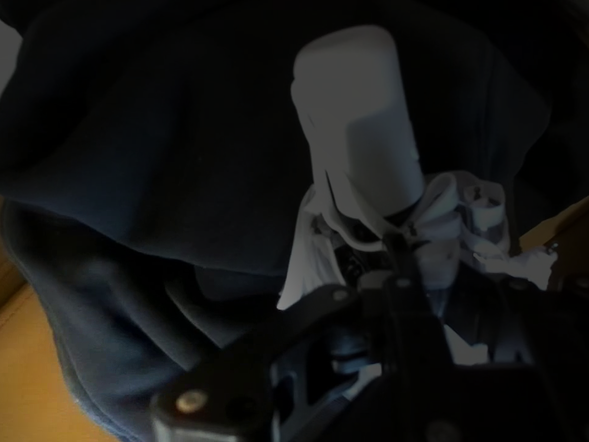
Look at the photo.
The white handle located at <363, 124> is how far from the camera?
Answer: 14.9 centimeters
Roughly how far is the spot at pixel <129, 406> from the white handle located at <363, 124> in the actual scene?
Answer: 19.9 centimeters
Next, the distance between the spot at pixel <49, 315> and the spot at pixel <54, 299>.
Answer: 1.6 centimeters
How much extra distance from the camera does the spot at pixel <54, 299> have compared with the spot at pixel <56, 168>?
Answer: 4.0 centimeters
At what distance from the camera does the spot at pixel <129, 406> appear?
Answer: 24.9 centimeters
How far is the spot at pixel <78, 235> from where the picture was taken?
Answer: 23.1 centimeters
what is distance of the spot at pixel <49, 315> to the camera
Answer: 23.9 centimeters
